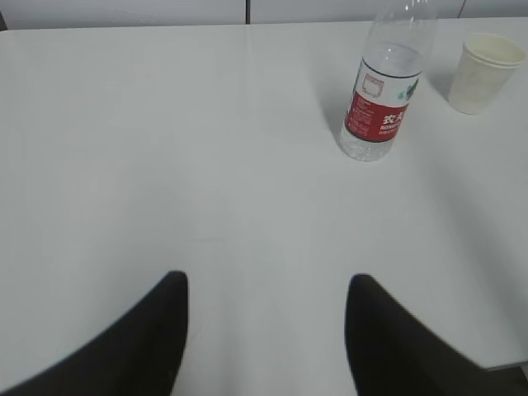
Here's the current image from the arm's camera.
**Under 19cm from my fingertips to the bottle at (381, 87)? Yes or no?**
no

